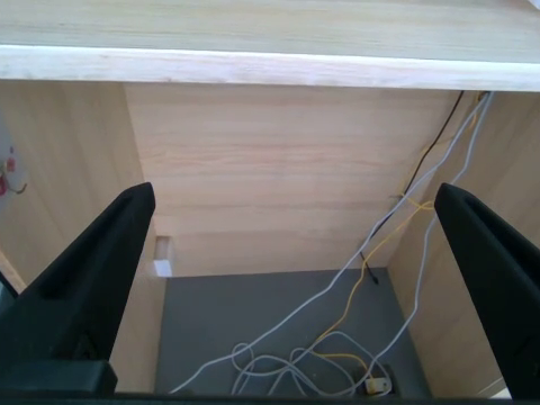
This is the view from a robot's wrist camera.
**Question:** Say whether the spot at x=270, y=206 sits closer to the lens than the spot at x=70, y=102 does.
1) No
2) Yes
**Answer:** 1

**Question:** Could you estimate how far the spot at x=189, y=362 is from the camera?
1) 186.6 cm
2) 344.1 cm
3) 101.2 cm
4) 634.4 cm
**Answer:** 3

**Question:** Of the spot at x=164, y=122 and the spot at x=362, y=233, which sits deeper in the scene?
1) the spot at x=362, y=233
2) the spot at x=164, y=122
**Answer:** 1

